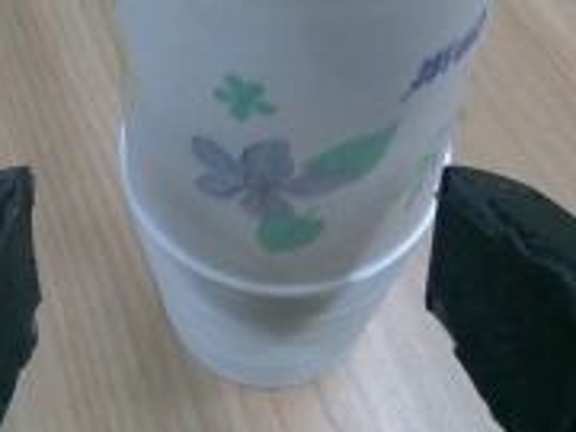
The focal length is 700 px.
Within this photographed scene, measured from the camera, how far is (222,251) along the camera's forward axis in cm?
13.7

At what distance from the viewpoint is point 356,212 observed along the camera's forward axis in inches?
4.58

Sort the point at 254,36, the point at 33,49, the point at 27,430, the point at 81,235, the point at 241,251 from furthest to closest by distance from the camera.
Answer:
the point at 33,49, the point at 81,235, the point at 27,430, the point at 241,251, the point at 254,36

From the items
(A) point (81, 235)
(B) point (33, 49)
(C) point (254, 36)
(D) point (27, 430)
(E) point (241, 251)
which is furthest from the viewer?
(B) point (33, 49)

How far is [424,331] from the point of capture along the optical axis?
251 millimetres

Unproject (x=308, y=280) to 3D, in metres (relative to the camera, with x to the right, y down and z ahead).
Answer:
(0.004, 0.013, 0.144)

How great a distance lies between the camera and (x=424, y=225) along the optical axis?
159mm

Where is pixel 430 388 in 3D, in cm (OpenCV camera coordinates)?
(4.6, 5.7, 24.4)

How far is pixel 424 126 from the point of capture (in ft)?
0.33

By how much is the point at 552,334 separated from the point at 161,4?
61 millimetres

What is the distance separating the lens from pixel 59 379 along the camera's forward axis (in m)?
0.23

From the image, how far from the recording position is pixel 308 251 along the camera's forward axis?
13.3cm

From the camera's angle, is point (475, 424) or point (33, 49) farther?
point (33, 49)

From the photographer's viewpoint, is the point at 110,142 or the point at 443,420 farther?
the point at 110,142

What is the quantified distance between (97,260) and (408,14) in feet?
0.62

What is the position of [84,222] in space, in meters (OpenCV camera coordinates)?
(-0.078, 0.003, 0.258)

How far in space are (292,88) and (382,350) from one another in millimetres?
168

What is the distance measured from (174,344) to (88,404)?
0.117 feet

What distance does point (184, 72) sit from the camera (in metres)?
0.10

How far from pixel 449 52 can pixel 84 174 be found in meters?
0.19

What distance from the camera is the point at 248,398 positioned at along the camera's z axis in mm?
238

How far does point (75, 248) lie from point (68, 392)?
5.3 centimetres

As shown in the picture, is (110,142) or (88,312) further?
(110,142)
